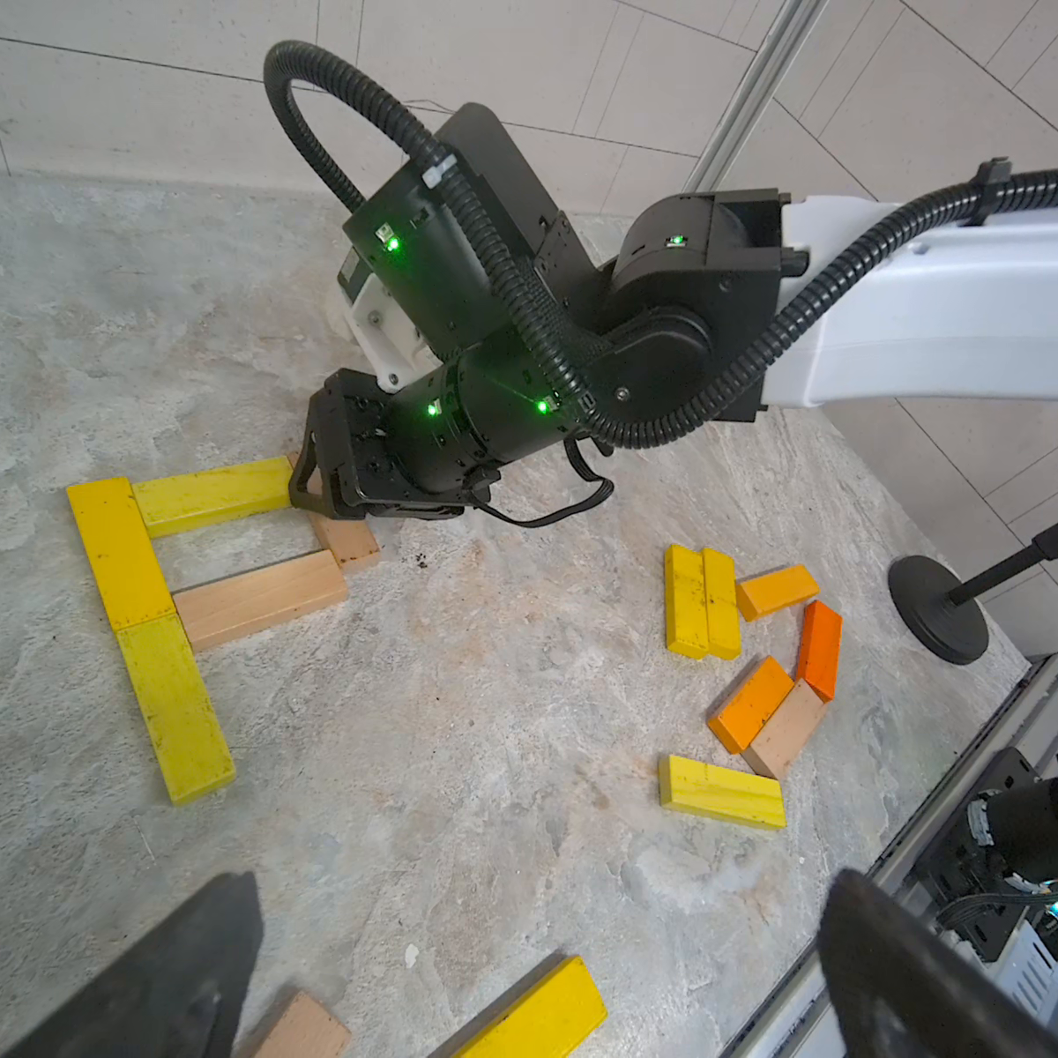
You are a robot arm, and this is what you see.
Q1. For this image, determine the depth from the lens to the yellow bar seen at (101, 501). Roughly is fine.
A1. about 13 inches

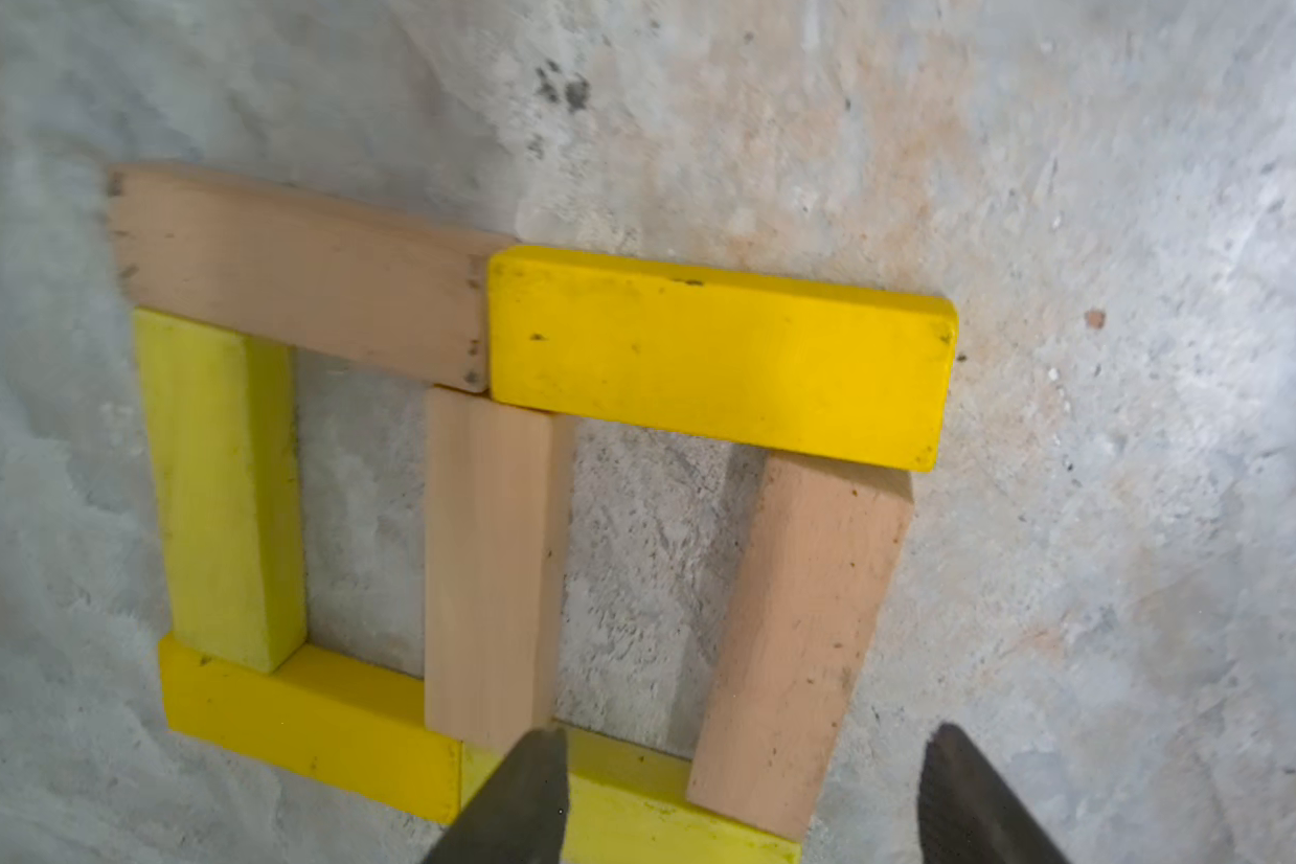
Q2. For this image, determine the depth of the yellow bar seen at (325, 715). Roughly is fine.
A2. about 7 inches

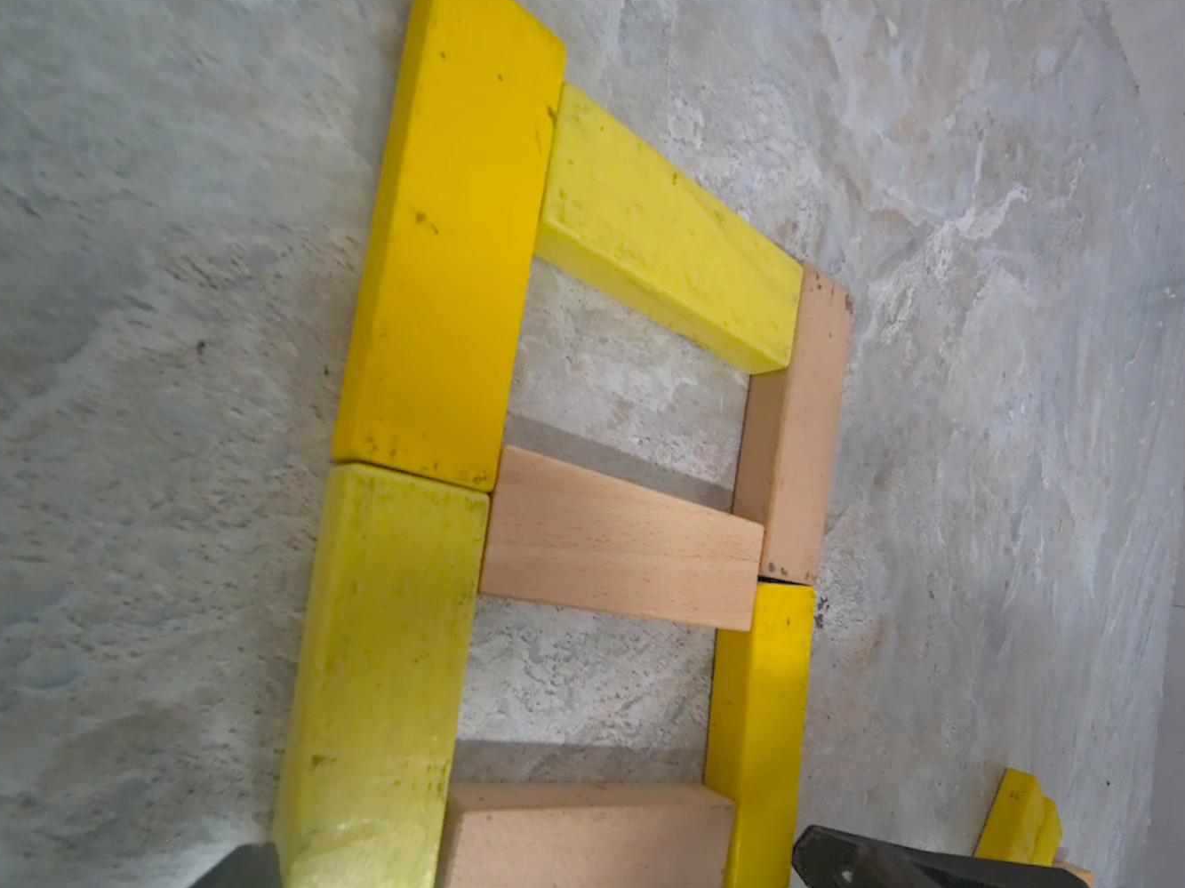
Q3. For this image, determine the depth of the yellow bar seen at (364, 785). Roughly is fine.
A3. about 4 inches

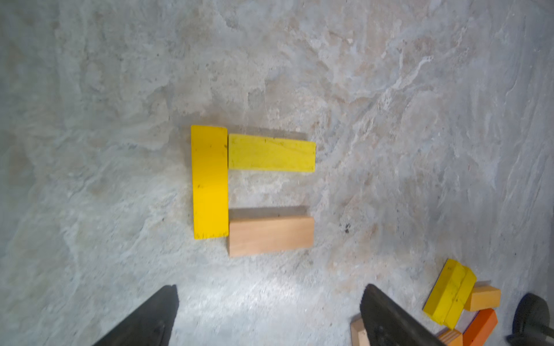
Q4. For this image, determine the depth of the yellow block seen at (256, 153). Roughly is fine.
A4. about 7 inches

